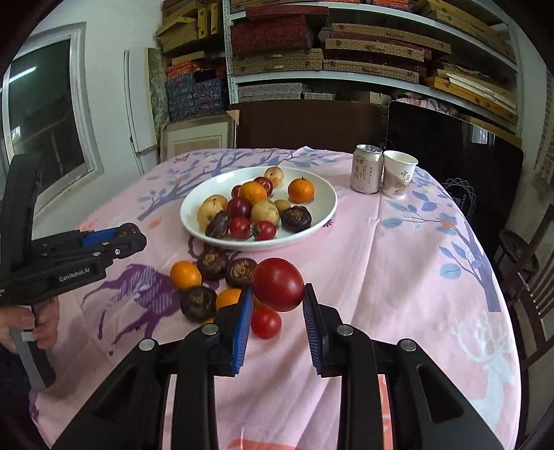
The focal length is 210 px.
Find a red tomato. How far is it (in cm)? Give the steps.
Pixel: (278, 289)
Endpoints: (264, 305), (292, 264)
Apparent span = √((292 − 264)² + (305 − 264)²) = 50 px
True span ≈ 2.8 cm
Distance from the camera = focal length × true span / apparent span = 210 × 2.8 / 50 = 11.8 cm
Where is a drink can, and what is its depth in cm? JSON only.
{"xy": [366, 170], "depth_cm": 37.0}
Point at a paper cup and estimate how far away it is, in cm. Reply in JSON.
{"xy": [398, 173], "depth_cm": 34.0}
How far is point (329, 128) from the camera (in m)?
1.030
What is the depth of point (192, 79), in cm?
112.1
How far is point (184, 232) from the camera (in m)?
0.324
